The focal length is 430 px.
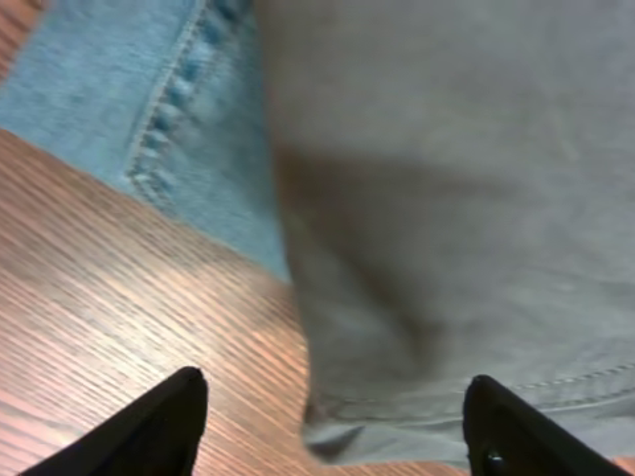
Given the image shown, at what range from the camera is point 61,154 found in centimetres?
16.7

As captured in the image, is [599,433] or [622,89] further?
[599,433]

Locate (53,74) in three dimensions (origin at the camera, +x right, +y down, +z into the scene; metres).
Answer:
(-0.094, -0.058, 0.157)

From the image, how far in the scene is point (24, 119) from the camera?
162 millimetres

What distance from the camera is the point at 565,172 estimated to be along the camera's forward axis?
0.183 meters

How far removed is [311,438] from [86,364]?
0.113 meters

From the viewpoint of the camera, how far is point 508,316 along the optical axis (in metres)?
0.200

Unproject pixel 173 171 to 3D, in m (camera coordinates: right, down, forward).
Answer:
(-0.055, -0.026, 0.168)

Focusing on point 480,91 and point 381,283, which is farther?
point 381,283

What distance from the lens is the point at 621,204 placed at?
0.189 metres

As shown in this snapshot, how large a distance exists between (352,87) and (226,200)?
0.066 m

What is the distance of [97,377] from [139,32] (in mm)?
150

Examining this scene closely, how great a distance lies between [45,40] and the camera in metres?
0.153

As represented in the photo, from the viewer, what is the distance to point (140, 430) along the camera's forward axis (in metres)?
0.068

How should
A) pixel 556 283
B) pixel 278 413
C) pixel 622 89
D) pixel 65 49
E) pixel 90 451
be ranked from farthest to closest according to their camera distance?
pixel 278 413, pixel 556 283, pixel 622 89, pixel 65 49, pixel 90 451

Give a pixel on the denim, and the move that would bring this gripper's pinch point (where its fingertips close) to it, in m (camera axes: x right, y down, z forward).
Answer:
(167, 120), offset (-0.059, -0.077, 0.067)

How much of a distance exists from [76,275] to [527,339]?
0.209m

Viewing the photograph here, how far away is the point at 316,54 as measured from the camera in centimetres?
15.9

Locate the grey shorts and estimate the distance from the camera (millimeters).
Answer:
[509,198], 183 millimeters
